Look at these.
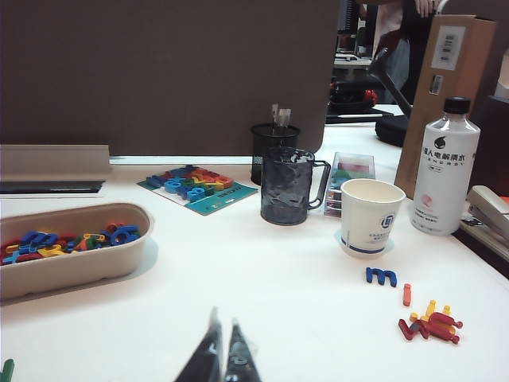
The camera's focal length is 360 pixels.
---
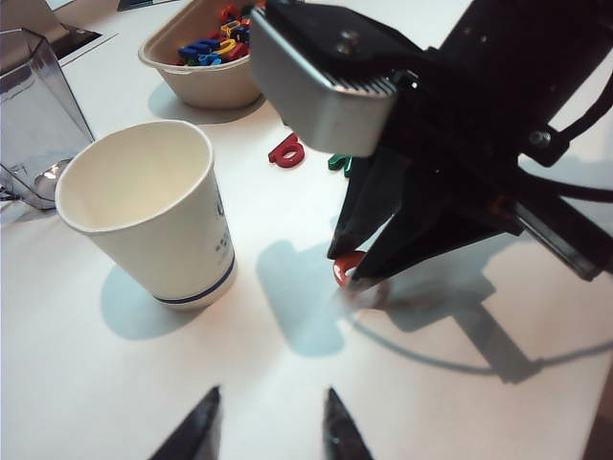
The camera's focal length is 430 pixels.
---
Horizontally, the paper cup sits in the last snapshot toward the left.
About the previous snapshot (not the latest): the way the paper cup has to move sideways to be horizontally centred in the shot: left.
